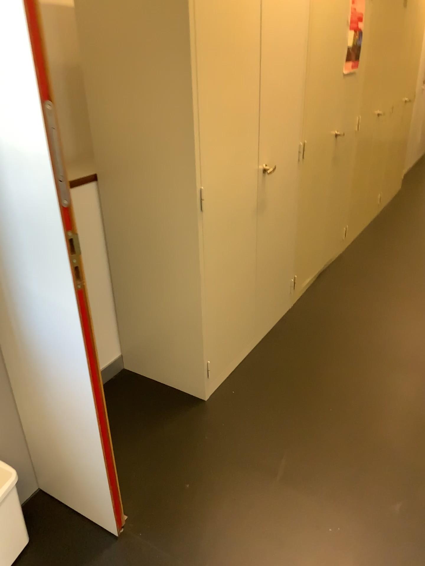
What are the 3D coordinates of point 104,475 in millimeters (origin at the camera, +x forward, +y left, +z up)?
(1488, 339, -627)

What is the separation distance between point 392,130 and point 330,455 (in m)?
3.52

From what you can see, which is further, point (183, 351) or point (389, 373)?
point (389, 373)

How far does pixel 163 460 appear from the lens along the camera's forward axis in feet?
6.10

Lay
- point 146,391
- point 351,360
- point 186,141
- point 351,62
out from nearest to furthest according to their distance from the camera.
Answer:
point 186,141
point 146,391
point 351,360
point 351,62

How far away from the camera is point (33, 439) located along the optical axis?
5.37ft

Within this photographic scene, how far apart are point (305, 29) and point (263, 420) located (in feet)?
6.07

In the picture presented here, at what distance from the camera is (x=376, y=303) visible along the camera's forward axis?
9.61 ft

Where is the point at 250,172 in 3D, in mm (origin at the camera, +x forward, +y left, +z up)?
(2088, -171, 462)

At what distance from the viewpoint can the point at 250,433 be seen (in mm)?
1979

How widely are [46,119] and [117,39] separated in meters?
0.82

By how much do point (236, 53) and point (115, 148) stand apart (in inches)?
23.2

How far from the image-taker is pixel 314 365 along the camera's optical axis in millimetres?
2377

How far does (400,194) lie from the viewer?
191 inches

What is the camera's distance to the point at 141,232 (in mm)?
1976

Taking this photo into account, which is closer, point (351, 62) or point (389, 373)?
point (389, 373)

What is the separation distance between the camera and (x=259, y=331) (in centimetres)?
258

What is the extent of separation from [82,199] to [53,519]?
4.00ft

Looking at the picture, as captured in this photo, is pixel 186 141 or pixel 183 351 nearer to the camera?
pixel 186 141

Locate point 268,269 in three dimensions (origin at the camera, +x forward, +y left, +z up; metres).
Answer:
(2.49, -0.30, 0.04)

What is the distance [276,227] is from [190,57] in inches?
43.8

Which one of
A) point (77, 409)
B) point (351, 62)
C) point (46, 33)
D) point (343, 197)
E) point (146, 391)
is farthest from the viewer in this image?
point (343, 197)

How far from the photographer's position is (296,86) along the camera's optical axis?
2.32 m
